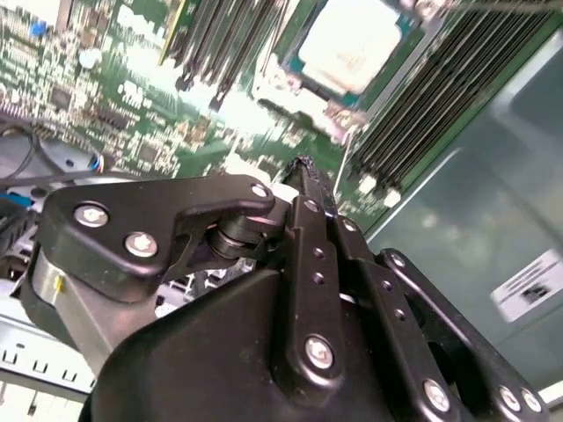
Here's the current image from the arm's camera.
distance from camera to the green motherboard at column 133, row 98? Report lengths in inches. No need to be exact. 8 inches
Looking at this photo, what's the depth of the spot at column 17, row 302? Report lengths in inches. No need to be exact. 8 inches
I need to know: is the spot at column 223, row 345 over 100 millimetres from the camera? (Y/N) N
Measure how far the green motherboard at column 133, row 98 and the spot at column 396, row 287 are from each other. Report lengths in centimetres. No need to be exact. 19 centimetres
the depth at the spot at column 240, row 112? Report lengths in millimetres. 214 millimetres
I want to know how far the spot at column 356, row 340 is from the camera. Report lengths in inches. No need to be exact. 3 inches
